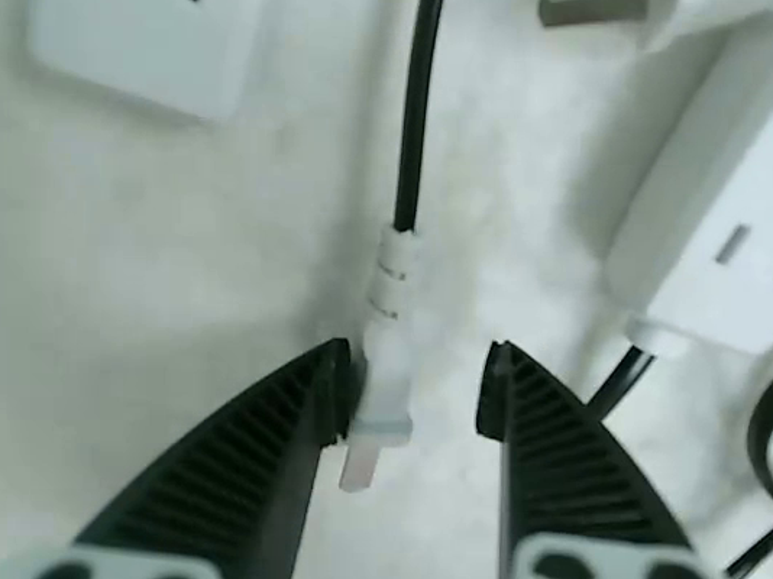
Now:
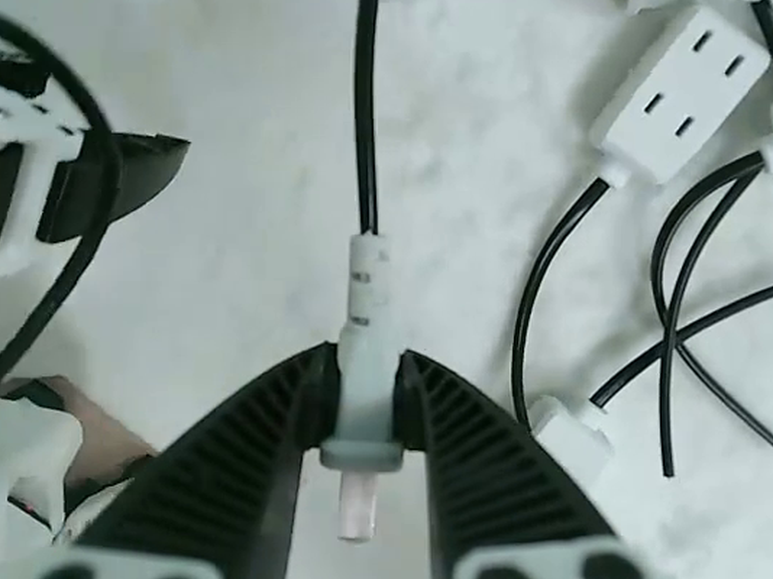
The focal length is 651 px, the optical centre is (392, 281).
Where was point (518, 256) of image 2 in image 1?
hidden
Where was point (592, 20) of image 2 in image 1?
[577, 68]
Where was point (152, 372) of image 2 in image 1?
out of view
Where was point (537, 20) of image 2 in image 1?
[474, 99]
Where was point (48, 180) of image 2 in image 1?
out of view
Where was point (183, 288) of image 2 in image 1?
out of view
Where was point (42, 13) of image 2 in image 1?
out of view
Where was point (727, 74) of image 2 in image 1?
out of view
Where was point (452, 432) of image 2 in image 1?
on the gripper
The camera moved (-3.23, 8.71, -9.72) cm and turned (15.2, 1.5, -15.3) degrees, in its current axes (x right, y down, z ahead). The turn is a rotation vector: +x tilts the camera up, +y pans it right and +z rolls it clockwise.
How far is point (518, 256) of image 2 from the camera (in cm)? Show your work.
Match in image 1: hidden, so can't triangulate
Depth ≈ 22.7 cm
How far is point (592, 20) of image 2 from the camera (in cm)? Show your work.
Match in image 1: (577, 68)
Lens distortion: small
Corrected for the turn = (577, 68) rotated by (-15.2, -1.5, 15.3) degrees = (577, 297)
Parallax in y = 297 - 20 = 277 px
Pixels from centre = 297 - 281 = 16 px
Depth = (focal length * move down - pixels from centre * move ahead) / parallax = (651 * 8.71 - 16 * (-9.72)) / 277 = (5670.21 - (-155.52)) / 277 = 5825.73 / 277 = 21.0 cm
